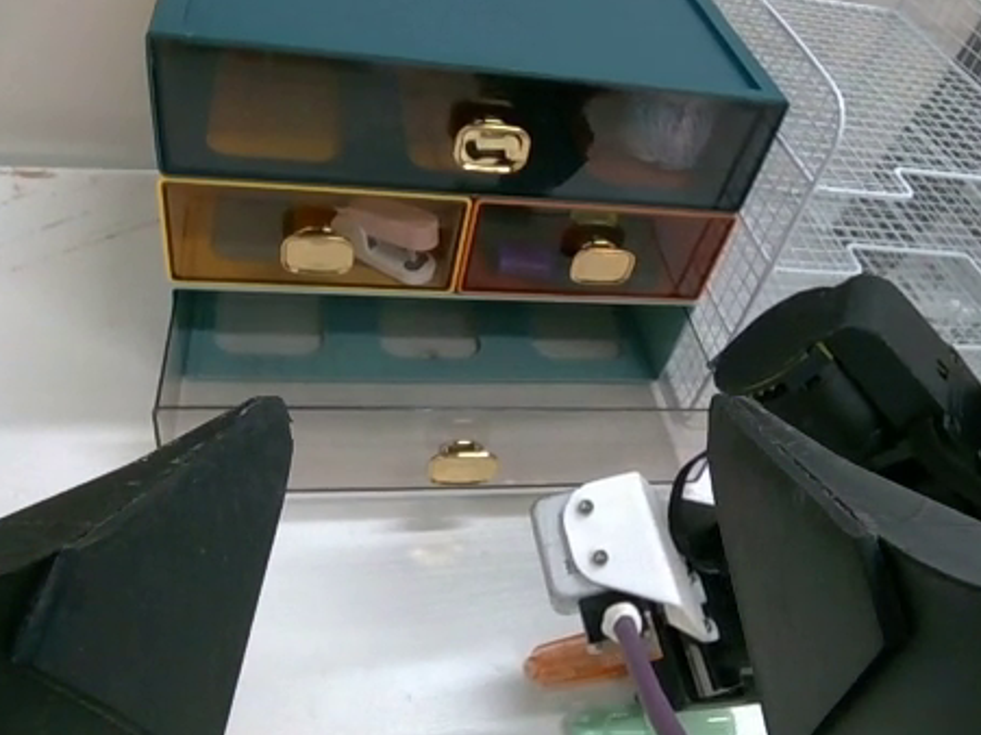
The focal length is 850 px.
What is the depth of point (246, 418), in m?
0.130
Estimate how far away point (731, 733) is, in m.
0.432
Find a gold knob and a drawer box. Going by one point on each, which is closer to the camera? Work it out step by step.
Gold knob: pixel (464, 462), depth ~ 46.8 cm
Drawer box: pixel (349, 38), depth ~ 40.8 cm
Compare the depths: 40.8 < 46.8
Closer: drawer box
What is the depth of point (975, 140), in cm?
69.6
